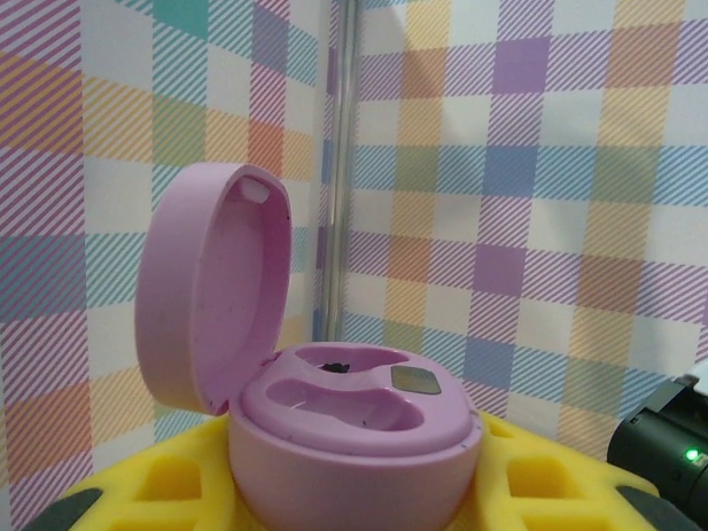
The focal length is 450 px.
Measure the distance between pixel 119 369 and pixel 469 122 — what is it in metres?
0.691

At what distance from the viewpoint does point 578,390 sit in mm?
767

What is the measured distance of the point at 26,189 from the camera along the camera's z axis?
45.6 centimetres

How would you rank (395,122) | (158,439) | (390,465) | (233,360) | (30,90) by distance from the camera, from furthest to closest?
1. (395,122)
2. (158,439)
3. (30,90)
4. (233,360)
5. (390,465)

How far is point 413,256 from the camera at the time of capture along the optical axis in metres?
0.896

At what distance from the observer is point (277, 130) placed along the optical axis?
0.778m

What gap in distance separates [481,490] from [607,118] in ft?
2.625

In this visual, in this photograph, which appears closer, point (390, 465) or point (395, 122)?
point (390, 465)

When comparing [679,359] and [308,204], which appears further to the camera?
[308,204]

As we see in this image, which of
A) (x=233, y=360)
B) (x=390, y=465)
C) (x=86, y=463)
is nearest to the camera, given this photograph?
(x=390, y=465)

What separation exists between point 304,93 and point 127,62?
35.9 centimetres

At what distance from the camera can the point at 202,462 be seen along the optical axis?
0.225 feet

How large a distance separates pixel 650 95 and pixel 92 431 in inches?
35.87

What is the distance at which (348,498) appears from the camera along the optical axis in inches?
2.33

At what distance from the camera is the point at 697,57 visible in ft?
2.136

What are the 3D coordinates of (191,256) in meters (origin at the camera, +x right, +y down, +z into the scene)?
(-0.022, -0.001, 0.062)

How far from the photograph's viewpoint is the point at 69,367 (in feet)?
1.682

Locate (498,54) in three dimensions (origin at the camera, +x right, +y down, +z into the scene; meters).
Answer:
(0.251, -0.367, 0.782)

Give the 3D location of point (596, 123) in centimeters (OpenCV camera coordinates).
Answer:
(38.9, -22.9, 72.1)

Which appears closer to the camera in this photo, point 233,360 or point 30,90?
point 233,360

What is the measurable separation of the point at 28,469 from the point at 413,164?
2.444 ft

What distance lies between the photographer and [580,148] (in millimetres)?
736

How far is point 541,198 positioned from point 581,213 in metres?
0.068
